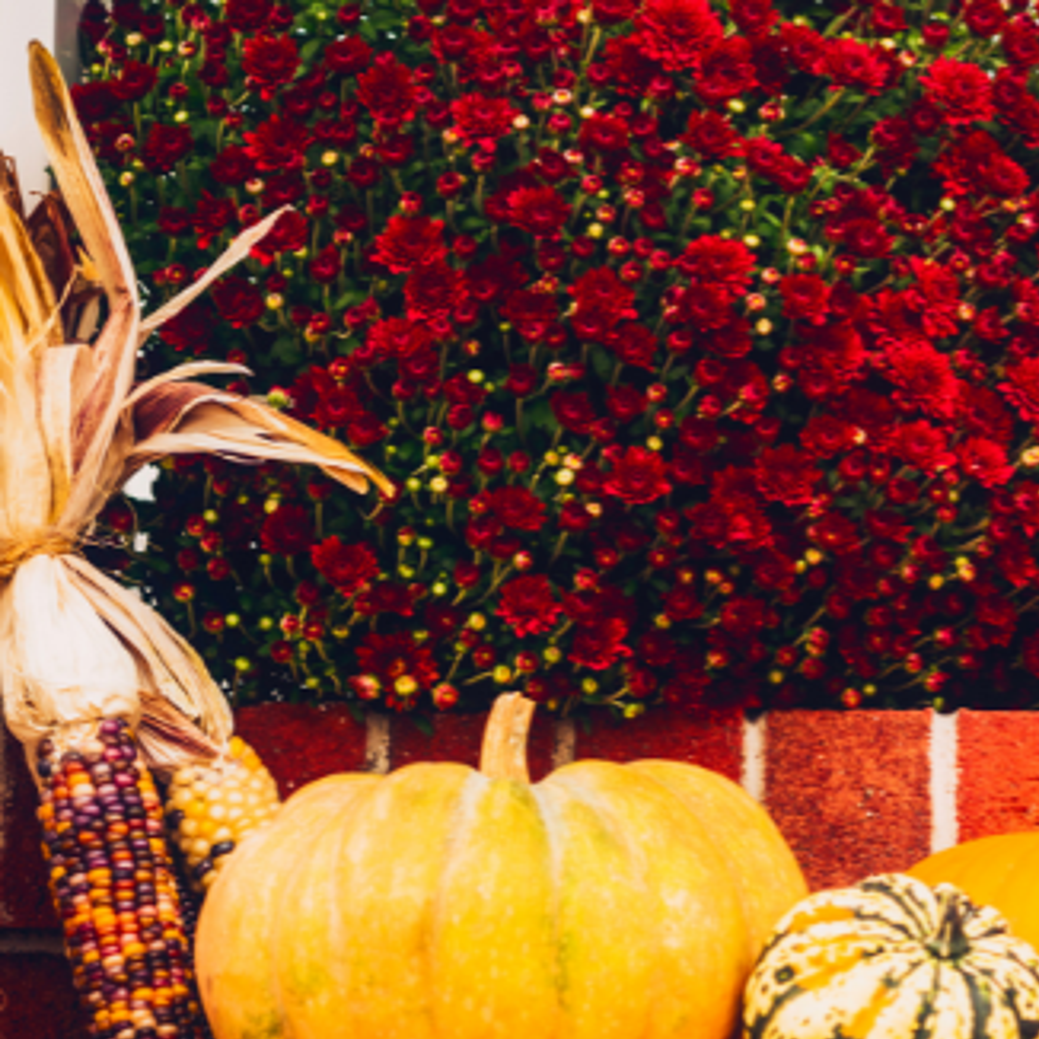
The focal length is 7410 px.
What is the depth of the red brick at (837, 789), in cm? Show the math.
Edge pixels: (846, 711), (846, 884)
True size ≈ 7.1 cm
Size in the image = 884 - 711 = 173 px
Depth = focal length × true size / size in the image = 7410 × 7.1 / 173 = 304.1 cm
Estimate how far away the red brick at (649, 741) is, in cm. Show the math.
Edge pixels: (580, 728), (742, 748)
True size ≈ 6.7 cm
Size in the image = √((742 - 580)² + (748 - 728)²) = 163 px
Depth = focal length × true size / size in the image = 7410 × 6.7 / 163 = 304.6 cm
